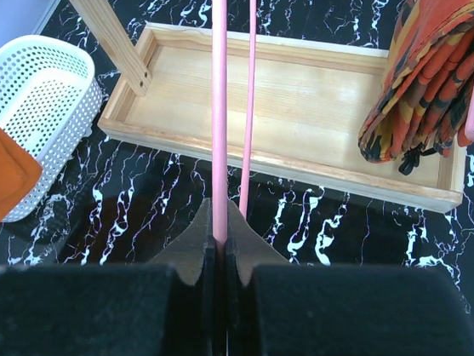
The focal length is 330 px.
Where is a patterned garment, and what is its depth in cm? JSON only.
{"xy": [419, 110], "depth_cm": 31.4}
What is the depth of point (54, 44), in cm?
61.4
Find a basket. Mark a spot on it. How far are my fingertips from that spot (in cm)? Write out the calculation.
Where the fingertips would meet: at (219, 208), depth ~ 14.9 cm
Basket: at (37, 88), depth ~ 68.8 cm
Forward = object depth - fingertip depth = 68.8 - 14.9 = 53.9 cm
Right of the fingertips ~ -38.5 cm
Down from the fingertips ~ -17.9 cm
Total distance = sqrt(forward**2 + right**2 + down**2) = sqrt(53.9**2 + (-38.5)**2 + (-17.9)**2) = 68.6 cm
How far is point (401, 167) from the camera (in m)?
0.47
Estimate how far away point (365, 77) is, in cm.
57.2
